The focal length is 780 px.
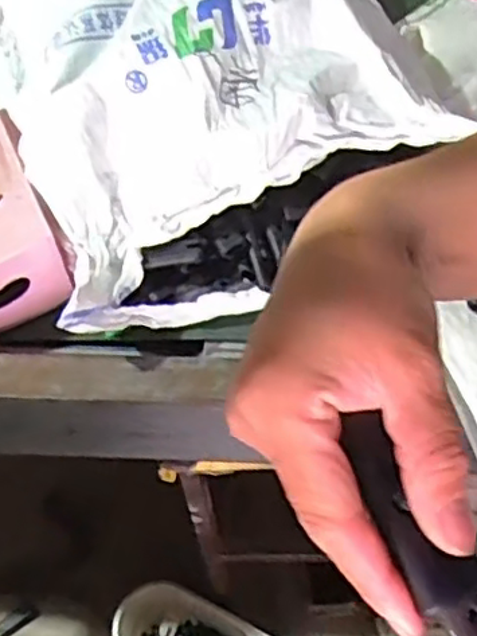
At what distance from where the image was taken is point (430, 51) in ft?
3.294

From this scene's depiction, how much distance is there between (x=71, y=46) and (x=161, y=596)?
2.917ft

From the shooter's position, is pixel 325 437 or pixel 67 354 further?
pixel 67 354

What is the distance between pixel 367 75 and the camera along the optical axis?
744 millimetres

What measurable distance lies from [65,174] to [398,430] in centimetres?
51.8

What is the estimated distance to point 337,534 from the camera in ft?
0.764

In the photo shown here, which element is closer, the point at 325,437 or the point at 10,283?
the point at 325,437

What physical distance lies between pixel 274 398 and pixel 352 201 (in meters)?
0.084

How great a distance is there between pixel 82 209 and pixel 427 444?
50.8 centimetres

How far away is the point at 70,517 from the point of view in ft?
4.941

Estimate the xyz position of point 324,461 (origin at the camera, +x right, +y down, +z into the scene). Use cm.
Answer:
(2.6, 4.3, 23.4)

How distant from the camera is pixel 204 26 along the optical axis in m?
0.701

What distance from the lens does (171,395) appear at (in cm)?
64.4

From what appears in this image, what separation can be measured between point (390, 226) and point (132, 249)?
1.443 ft

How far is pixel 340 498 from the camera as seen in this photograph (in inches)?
9.17

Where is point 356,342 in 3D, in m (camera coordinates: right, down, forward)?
(0.036, 0.007, 0.241)

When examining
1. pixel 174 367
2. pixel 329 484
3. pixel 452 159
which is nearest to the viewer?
pixel 329 484

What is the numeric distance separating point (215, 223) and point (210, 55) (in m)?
0.150

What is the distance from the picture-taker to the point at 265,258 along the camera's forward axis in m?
0.717

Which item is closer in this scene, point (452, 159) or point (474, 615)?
point (474, 615)

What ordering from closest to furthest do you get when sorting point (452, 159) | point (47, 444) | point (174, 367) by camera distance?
1. point (452, 159)
2. point (174, 367)
3. point (47, 444)

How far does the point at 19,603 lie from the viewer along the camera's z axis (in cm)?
138.0

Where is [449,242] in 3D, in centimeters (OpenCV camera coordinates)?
(8.2, -2.9, 30.3)
